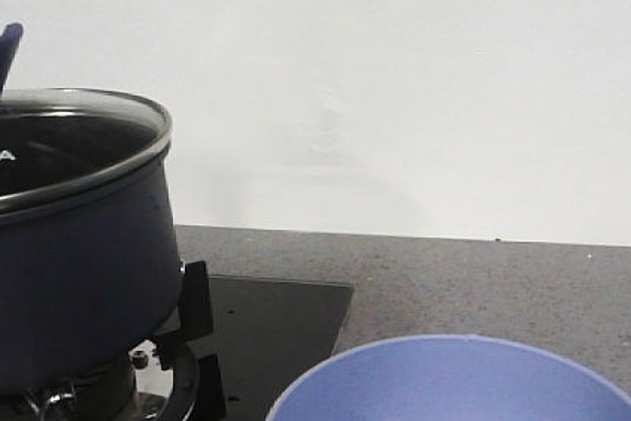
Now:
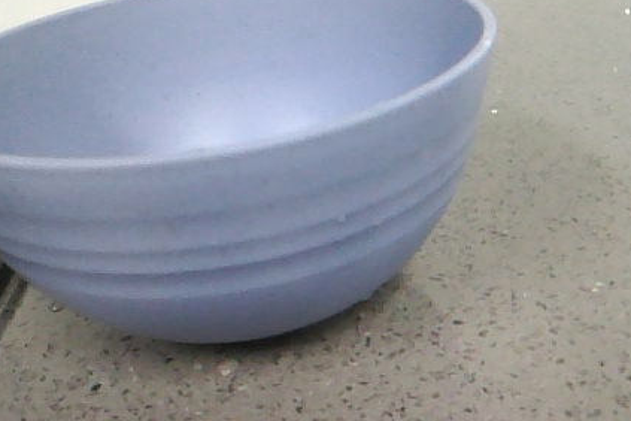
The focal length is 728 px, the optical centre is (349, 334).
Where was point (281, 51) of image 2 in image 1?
[498, 389]
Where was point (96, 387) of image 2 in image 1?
out of view
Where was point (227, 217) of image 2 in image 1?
out of view
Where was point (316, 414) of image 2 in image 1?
out of view
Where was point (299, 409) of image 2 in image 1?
out of view
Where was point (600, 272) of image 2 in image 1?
out of view
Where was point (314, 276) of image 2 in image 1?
out of view
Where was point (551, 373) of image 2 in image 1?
out of view
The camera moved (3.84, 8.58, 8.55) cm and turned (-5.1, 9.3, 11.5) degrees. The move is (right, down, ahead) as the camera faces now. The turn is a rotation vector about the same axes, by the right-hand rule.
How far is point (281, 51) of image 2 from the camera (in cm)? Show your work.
Match in image 1: (498, 389)
Lens distortion: small
Corrected for the turn = (498, 389) rotated by (5.1, -9.3, -11.5) degrees = (380, 305)
Parallax in y = 305 - 51 = 254 px
Pixels from centre = 305 - 334 = -29 px
Depth = (focal length × move down - pixels from centre × move ahead) / parallax = (728 × 8.58 - (-29) × 8.55) / 254 = (6246.24 - (-247.95)) / 254 = 6494.19 / 254 = 25.6 cm
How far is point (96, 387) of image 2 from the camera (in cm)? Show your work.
Match in image 1: out of view, so can't triangulate
Depth ≈ 20.0 cm
